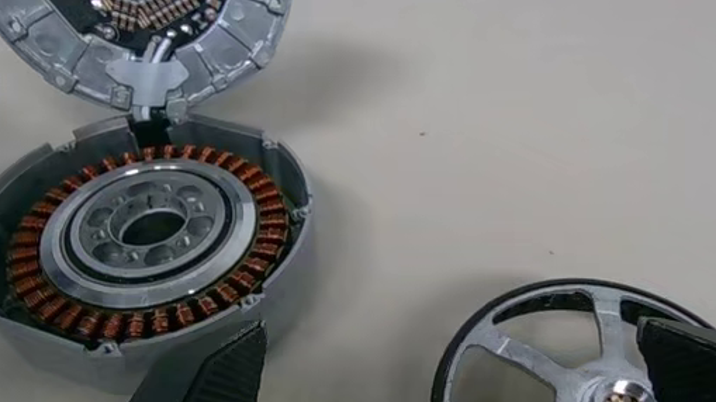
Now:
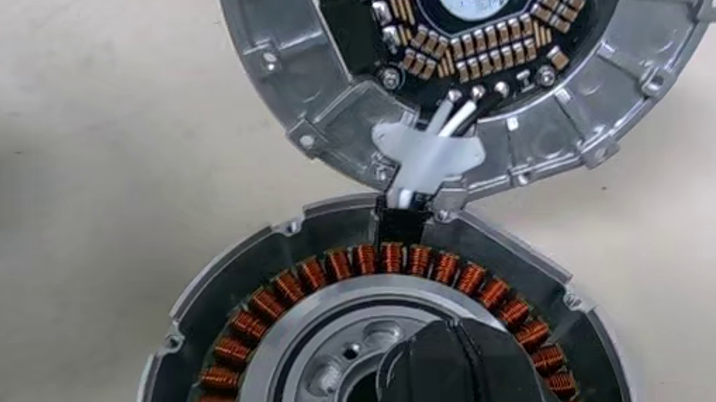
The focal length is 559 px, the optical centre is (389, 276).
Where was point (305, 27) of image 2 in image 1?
[35, 3]
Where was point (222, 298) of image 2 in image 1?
[26, 200]
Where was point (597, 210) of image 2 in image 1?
[314, 123]
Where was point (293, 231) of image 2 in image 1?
[70, 149]
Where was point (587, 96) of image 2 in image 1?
[239, 21]
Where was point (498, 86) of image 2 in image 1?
[183, 28]
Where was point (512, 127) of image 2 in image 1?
[199, 50]
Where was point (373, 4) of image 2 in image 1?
out of view
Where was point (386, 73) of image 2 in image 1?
[104, 30]
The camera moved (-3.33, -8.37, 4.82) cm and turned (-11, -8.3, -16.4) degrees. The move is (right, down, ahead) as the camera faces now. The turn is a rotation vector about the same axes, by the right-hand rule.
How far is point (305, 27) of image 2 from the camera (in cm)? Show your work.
In image 1: (35, 3)
Lens distortion: small
Corrected for the turn = (35, 3) rotated by (11, 8.3, 16.4) degrees = (210, -206)
Shift in y = -206 - 27 = -233 px
Pixels from centre = -206 - 276 = -482 px
Depth = (focal length × move down - pixels from centre × move ahead) / shift = (559 × (-8.37) - (-482) × 4.82) / (-233) = (-4678.83 - (-2323.24)) / (-233) = -2355.59 / (-233) = 10.1 cm
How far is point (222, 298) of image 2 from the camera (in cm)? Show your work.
In image 1: (26, 200)
Lens distortion: small
Corrected for the turn = (26, 200) rotated by (11, 8.3, 16.4) degrees = (163, 9)
Shift in y = 9 - 298 = -289 px
Pixels from centre = 9 - 276 = -267 px
Depth = (focal length × move down - pixels from centre × move ahead) / shift = (559 × (-8.37) - (-267) × 4.82) / (-289) = (-4678.83 - (-1286.94)) / (-289) = -3391.89 / (-289) = 11.7 cm
